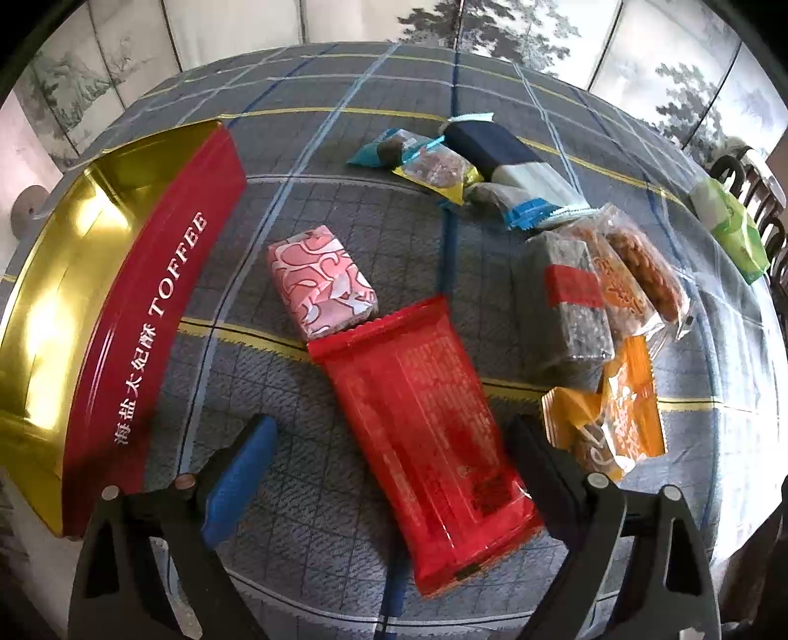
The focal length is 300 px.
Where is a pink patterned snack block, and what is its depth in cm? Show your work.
Location: (320, 281)
Opposite edges: (282, 298), (357, 266)
Size in the image = sqrt((357 - 282)^2 + (298 - 266)^2) = 82 px
Real size ≈ 3.3 cm
Distance = focal length * real size / size in the image = 300 * 3.3 / 82 = 12.1 cm
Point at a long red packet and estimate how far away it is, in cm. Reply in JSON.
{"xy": [424, 433], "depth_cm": 10.3}
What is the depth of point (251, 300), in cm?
13.5
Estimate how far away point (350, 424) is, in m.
0.114
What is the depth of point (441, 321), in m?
0.122
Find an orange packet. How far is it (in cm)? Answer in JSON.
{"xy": [621, 424], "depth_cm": 9.9}
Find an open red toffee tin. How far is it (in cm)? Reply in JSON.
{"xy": [148, 305], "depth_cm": 10.2}
